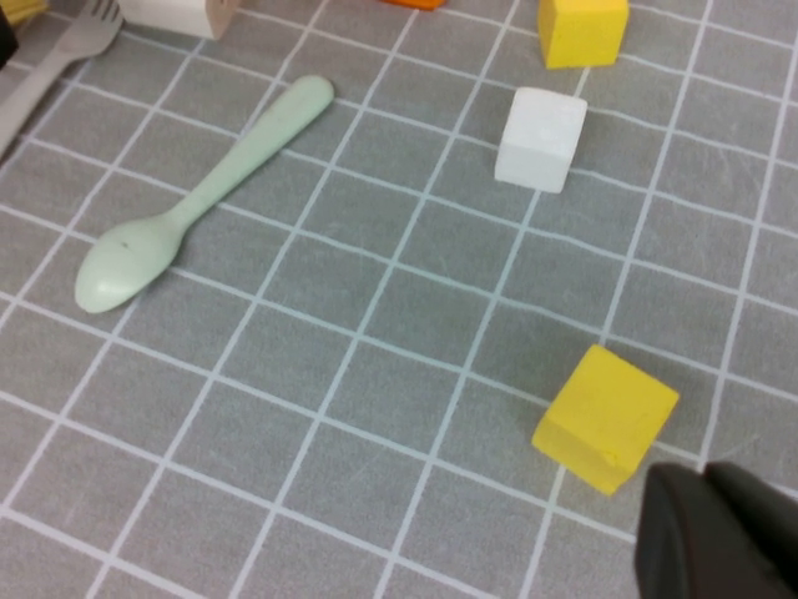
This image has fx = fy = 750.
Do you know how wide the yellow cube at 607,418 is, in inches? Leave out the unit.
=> 1.4
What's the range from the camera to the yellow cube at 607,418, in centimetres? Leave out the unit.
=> 26.3
